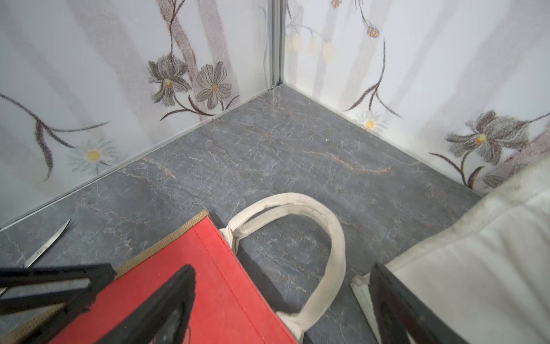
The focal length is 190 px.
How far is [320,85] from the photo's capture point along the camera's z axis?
520mm

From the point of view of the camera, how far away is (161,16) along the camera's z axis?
35.4cm

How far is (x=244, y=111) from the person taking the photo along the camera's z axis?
499 millimetres

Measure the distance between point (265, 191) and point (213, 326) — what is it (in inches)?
7.33

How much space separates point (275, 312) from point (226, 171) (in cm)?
23.1

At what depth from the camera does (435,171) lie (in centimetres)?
39.1

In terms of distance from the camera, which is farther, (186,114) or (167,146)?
(186,114)

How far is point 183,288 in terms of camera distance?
0.273 feet

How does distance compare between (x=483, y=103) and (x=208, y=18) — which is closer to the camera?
(x=483, y=103)

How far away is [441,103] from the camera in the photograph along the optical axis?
0.359 m

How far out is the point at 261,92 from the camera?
0.606 meters

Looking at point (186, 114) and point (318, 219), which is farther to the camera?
point (186, 114)

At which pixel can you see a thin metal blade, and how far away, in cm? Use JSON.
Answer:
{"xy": [48, 244], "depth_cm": 28.2}

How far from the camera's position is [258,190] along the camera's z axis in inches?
13.70

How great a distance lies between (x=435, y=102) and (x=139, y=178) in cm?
57.0

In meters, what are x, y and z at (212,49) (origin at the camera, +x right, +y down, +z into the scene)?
(-0.152, -0.251, 0.446)

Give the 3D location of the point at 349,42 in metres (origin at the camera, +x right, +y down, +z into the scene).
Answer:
(0.152, -0.250, 0.420)

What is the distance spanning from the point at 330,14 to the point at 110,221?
1.817 feet
